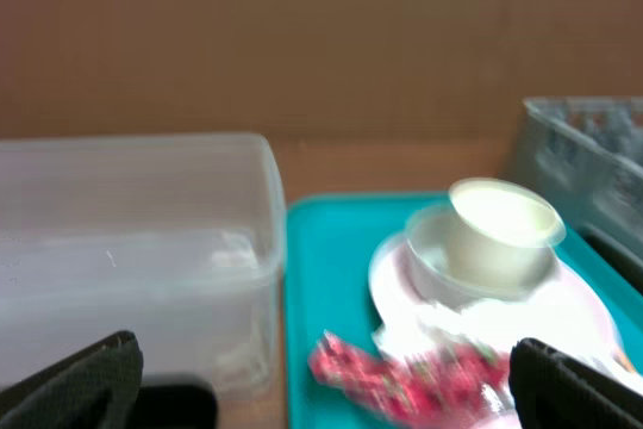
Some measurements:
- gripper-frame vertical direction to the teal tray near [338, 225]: down
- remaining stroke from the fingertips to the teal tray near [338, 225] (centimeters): 30
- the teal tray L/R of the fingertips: right
